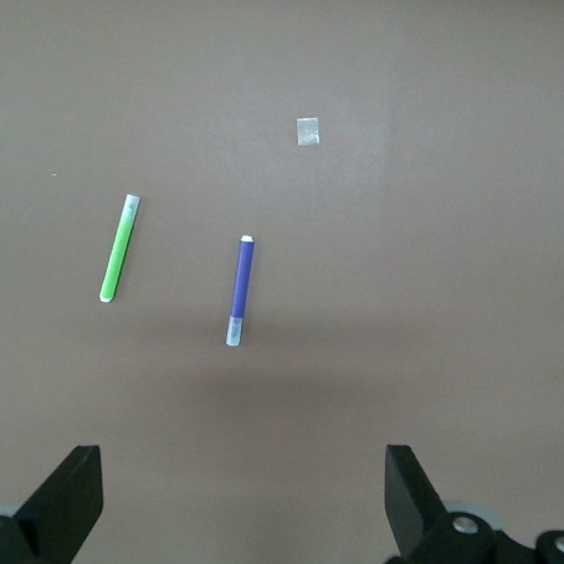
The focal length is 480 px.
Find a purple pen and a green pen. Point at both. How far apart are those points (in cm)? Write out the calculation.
Purple pen: at (239, 290), depth ≈ 56.9 cm
Green pen: at (121, 249), depth ≈ 56.6 cm
Offset in the image plane ≈ 14.7 cm
Depth offset = 56.9 - 56.6 = 0.3 cm
Distance = √(offset in the image plane² + depth offset²) = √(14.7² + 0.3²) = 14.7 cm
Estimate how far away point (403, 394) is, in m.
0.58
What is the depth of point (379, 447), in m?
0.59
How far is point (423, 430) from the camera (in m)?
0.59
